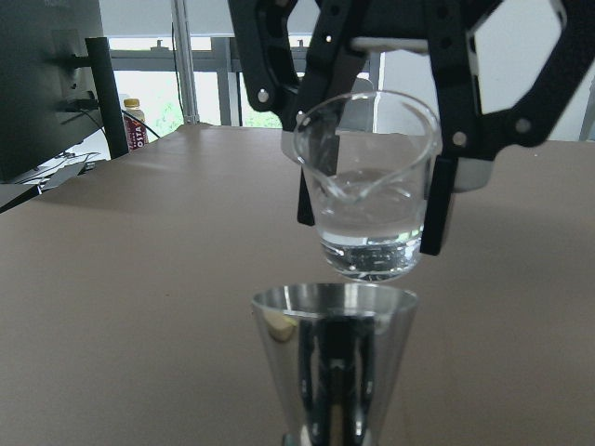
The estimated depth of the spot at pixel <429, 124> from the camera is 15 cm.
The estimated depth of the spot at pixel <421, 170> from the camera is 15 cm.
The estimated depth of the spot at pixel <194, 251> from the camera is 53 cm.
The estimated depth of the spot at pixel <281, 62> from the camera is 18 cm.
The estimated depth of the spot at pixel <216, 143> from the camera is 100 cm.
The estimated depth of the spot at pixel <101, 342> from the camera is 38 cm.
